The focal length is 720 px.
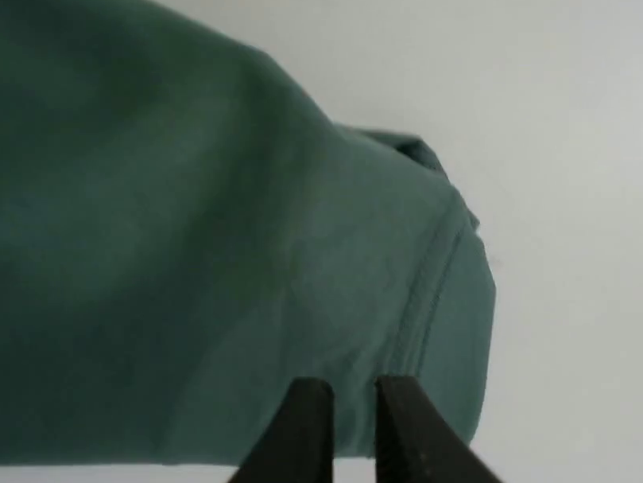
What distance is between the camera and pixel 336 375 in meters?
0.234

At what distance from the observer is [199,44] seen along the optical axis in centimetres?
22.3

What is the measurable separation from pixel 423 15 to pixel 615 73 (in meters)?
0.065

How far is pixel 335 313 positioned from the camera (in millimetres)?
230

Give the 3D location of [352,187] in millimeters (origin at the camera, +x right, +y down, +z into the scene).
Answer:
(10, -17, 227)

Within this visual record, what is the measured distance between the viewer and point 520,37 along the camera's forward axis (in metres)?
0.229

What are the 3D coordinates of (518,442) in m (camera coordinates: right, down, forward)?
(0.070, 0.071, 0.254)

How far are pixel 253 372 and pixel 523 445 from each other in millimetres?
100

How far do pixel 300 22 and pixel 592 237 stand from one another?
0.392 ft

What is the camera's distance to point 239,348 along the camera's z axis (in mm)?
233

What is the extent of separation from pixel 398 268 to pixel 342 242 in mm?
21

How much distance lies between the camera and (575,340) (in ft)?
0.812

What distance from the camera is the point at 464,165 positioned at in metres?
0.236

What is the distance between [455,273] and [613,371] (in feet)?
0.222

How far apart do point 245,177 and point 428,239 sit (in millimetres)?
63

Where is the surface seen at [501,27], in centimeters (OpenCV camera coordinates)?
(5.7, -6.8, 22.9)

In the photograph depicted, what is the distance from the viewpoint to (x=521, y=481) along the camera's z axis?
0.843 feet

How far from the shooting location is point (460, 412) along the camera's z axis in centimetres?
24.7
